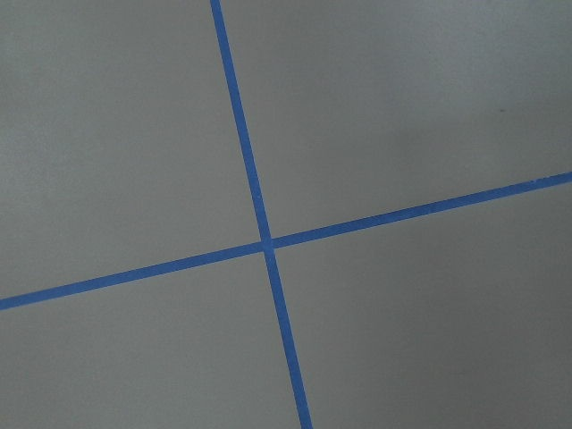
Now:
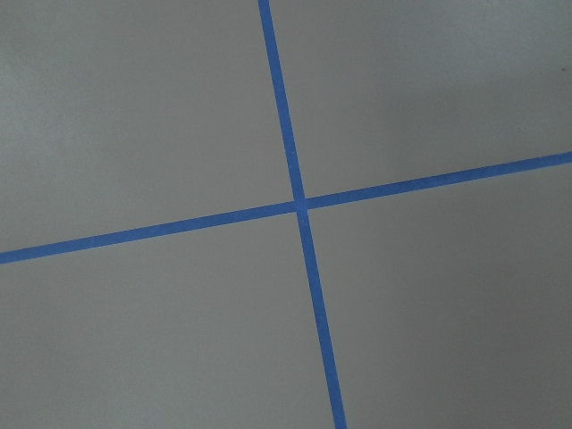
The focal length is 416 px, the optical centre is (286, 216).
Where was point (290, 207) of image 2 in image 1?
[258, 247]
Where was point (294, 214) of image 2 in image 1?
[262, 253]
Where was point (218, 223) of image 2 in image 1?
[191, 266]
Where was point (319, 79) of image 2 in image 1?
[280, 129]
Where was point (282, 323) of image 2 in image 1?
[254, 358]
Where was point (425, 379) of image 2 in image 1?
[391, 404]
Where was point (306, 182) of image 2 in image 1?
[271, 224]
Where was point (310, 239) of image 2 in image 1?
[277, 277]
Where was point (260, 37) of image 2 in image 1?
[225, 93]
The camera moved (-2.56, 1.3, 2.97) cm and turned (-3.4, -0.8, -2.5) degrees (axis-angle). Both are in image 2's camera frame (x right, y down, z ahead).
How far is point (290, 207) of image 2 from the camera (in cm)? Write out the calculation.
Match in image 1: (258, 247)
Lens distortion: small
Without the rotation = (258, 247) rotated by (3.4, 0.8, 2.5) degrees = (263, 221)
Parallax in x = 263 - 290 = -27 px
Pixels from centre = 263 - 286 = -23 px
Depth = (focal length * move right - pixels from centre * move ahead) / parallax = (416 * (-2.56) - (-23) * 2.97) / (-27) = (-1064.96 - (-68.31)) / (-27) = -996.65 / (-27) = 36.9 cm
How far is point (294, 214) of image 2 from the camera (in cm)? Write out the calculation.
Match in image 1: (262, 253)
Lens distortion: small
Without the rotation = (262, 253) rotated by (3.4, 0.8, 2.5) degrees = (267, 227)
Parallax in x = 267 - 294 = -27 px
Pixels from centre = 267 - 286 = -19 px
Depth = (focal length * move right - pixels from centre * move ahead) / parallax = (416 * (-2.56) - (-19) * 2.97) / (-27) = (-1064.96 - (-56.43)) / (-27) = -1008.53 / (-27) = 37.4 cm
